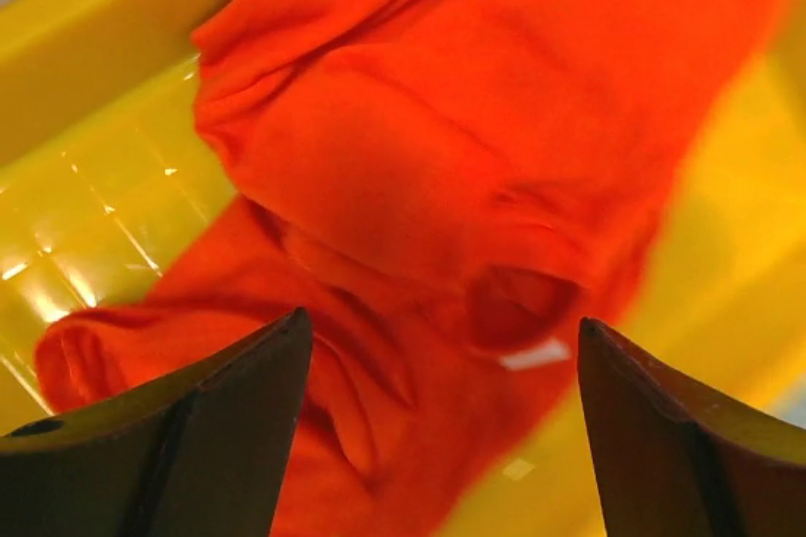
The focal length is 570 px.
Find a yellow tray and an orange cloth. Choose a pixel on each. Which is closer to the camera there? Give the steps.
Yellow tray: pixel (803, 226), depth ≈ 27.9 cm
Orange cloth: pixel (453, 104), depth ≈ 21.8 cm
Depths: 21.8 < 27.9
Closer to the camera: orange cloth
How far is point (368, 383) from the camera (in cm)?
22.4
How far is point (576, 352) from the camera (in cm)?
24.7
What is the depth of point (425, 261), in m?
0.216
